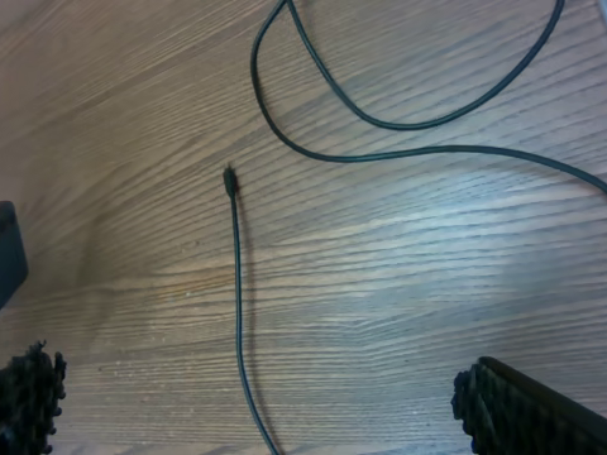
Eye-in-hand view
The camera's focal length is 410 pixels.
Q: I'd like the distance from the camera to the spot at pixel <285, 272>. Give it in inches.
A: The camera is 13.6 inches from the spot at pixel <285, 272>.
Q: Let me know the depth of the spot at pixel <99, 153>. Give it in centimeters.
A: Somewhere near 44.0 centimeters.
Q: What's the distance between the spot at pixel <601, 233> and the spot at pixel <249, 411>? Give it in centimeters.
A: That's roughly 28.8 centimeters.
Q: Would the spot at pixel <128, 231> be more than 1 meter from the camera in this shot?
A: no
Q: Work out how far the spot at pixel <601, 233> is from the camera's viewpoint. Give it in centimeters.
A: I'd estimate 26.9 centimeters.
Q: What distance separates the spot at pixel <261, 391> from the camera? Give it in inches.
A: Approximately 13.5 inches.
